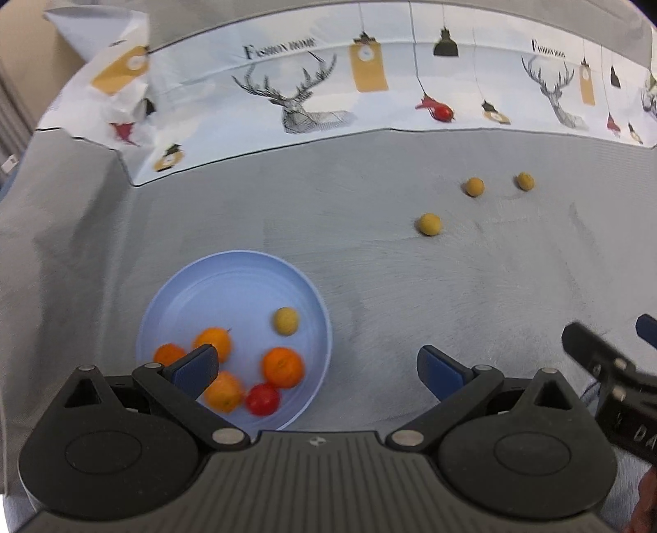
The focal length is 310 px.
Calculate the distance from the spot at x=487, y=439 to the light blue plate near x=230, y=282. 28.4 cm
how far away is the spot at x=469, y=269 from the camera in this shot 30.5 cm
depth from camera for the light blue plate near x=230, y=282 30.4 cm
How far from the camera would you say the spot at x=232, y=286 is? 30.3 cm
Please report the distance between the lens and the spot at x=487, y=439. 5.5 cm
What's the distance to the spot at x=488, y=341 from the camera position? 26.3 cm
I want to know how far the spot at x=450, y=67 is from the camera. 45.2 cm
